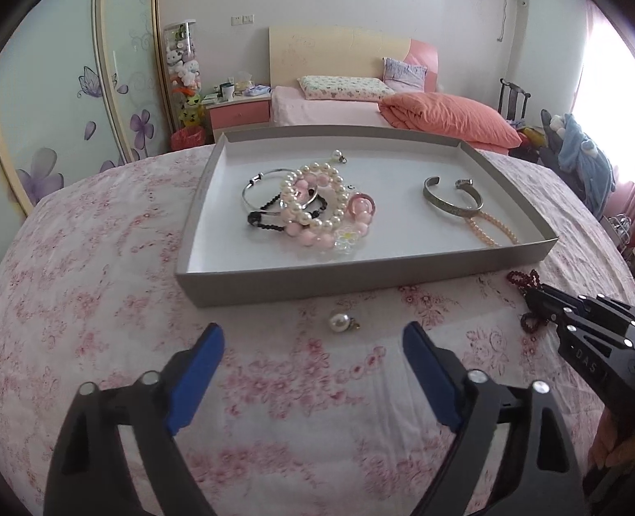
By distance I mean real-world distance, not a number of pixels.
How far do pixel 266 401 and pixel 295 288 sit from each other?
66 mm

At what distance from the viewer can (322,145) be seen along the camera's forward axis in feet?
0.93

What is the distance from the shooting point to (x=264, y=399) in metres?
0.12

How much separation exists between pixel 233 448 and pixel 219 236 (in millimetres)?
151

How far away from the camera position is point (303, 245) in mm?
185

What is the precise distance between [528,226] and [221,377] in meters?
0.32

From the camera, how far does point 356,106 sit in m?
1.37

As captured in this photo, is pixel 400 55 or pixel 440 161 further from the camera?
pixel 400 55

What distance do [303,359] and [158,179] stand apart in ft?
0.88

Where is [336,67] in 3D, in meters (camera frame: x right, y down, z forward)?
(0.156, -1.547, 1.615)

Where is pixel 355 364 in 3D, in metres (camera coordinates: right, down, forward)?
(0.022, 0.060, 0.131)

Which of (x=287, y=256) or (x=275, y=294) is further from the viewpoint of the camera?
(x=287, y=256)

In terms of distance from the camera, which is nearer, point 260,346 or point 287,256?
point 260,346

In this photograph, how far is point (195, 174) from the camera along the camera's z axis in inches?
10.18

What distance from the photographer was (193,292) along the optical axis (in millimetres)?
134

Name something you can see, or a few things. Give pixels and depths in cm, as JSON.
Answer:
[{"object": "pearl earring", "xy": [341, 322], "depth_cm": 14.1}]

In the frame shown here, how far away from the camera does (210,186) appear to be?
0.20 meters

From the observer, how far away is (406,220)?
0.697 ft
